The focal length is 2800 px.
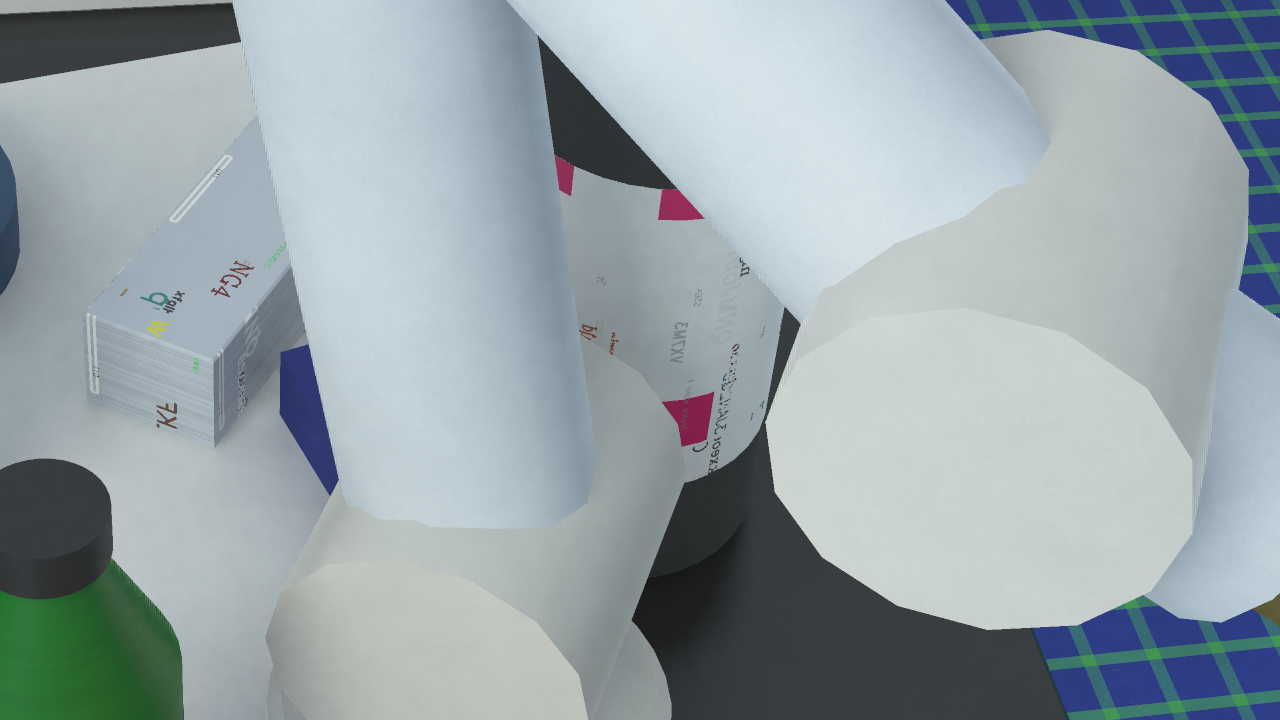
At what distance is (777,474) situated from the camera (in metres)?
0.558

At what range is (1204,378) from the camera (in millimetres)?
541

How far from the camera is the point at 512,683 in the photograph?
0.685m

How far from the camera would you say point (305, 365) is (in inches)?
33.98

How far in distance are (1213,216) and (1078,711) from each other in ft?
4.125

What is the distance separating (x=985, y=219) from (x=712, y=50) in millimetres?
61

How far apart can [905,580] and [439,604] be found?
14.8 centimetres

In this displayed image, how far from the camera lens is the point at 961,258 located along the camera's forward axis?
1.735 ft

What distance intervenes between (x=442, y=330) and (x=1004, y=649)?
277 millimetres

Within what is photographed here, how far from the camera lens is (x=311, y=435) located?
0.861 metres

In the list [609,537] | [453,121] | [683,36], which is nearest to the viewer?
[683,36]

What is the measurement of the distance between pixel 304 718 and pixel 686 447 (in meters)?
0.139

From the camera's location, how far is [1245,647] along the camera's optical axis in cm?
184.1

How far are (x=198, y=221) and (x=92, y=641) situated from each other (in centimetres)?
29.1

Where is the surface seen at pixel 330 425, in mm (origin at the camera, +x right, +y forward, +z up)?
(-75, 676, -16)

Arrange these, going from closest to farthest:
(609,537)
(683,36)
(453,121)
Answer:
(683,36) → (453,121) → (609,537)

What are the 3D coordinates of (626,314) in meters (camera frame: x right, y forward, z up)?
(-0.004, 0.773, 0.013)

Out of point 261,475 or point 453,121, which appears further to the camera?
point 261,475

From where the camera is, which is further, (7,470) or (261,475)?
(261,475)

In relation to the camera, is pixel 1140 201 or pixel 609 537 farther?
pixel 609 537

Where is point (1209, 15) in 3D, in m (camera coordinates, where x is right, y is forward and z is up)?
(0.480, 2.356, 0.290)

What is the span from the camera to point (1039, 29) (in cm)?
231.8

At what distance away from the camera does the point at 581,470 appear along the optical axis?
0.690 meters
